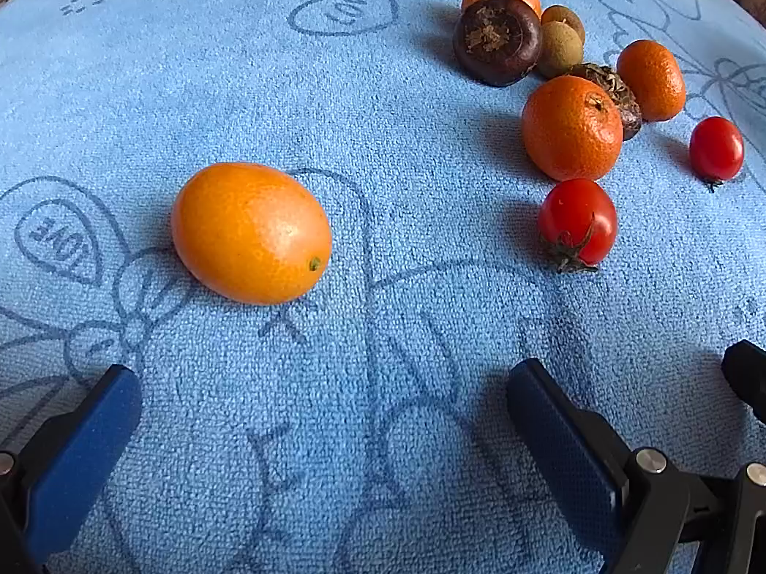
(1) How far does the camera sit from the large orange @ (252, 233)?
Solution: About 0.11 m from the camera.
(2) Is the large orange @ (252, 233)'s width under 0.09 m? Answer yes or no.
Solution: Yes
